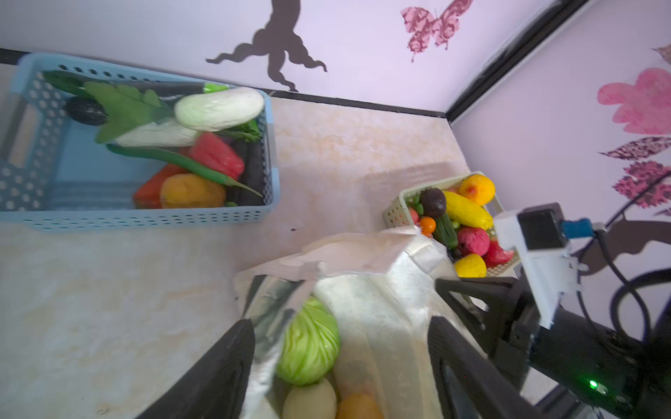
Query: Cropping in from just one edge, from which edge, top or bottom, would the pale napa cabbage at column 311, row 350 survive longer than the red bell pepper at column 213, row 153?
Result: top
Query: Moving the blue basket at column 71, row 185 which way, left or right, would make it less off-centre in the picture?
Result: right
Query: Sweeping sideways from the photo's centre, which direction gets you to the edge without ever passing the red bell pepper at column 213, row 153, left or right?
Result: right
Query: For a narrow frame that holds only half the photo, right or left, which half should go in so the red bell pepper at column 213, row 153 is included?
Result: left
